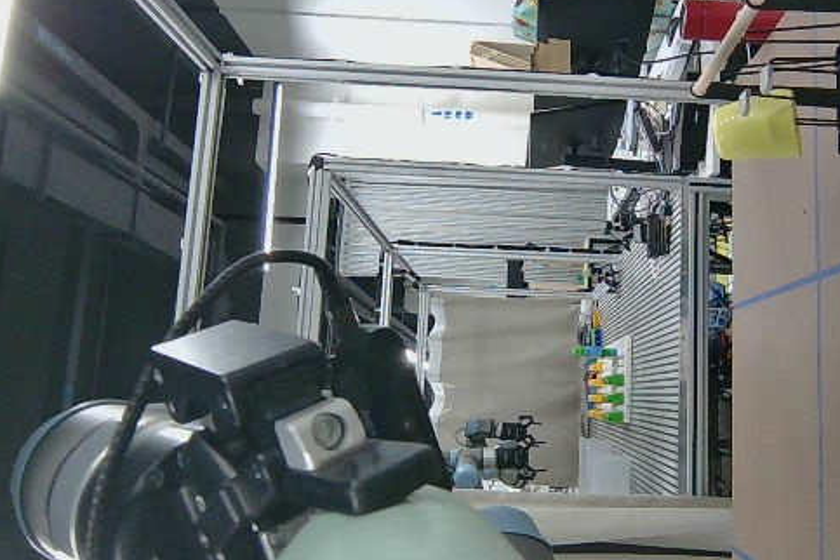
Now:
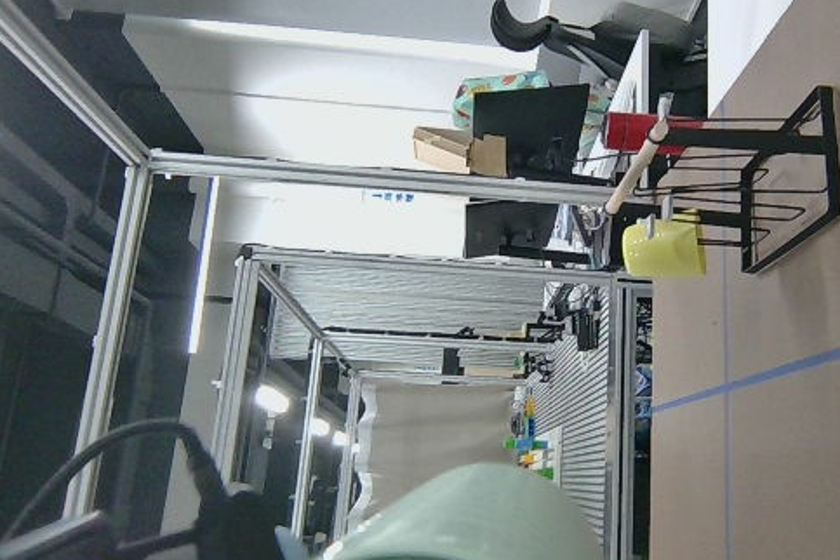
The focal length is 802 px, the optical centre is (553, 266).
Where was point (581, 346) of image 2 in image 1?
[651, 253]
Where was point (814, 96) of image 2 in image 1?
out of view
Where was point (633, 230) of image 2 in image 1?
[725, 109]
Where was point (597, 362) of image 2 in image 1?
[668, 268]
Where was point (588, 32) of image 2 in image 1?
out of view
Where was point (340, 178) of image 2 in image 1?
[411, 79]
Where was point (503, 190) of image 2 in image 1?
[575, 87]
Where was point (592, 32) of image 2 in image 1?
out of view
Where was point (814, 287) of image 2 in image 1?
out of view
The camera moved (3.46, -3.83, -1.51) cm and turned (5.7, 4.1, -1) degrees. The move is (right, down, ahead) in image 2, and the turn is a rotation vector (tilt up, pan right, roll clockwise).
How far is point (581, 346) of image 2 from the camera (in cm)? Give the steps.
Same point in image 1: (651, 253)
Lens distortion: small
With the camera's turn undone = (651, 253) rotated by (-5.7, -4.1, 1) degrees = (593, 334)
Parallax in x = 593 − 581 = 12 px
Pixels from centre = 593 − 553 = 40 px
Depth = (focal length × move right − pixels from centre × move ahead) / parallax = (802 × 3.46 − 40 × (-1.51)) / 12 = (2774.92 − (-60.4)) / 12 = 2835.32 / 12 = 236.3 cm
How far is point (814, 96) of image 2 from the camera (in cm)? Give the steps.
Same point in image 1: out of view, so can't triangulate
Estimated depth ≈ 79.3 cm
